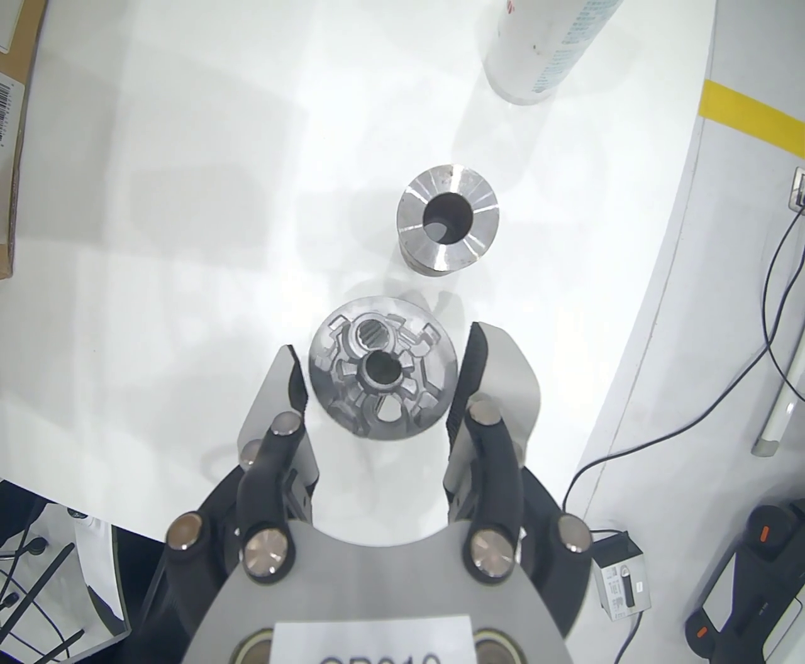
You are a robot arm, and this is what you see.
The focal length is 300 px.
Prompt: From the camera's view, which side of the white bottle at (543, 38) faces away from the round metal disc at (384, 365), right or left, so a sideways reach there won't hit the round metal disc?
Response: Right

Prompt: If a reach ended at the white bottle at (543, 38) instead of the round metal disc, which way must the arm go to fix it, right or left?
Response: Left

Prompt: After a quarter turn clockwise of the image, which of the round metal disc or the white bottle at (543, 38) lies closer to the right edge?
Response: The white bottle

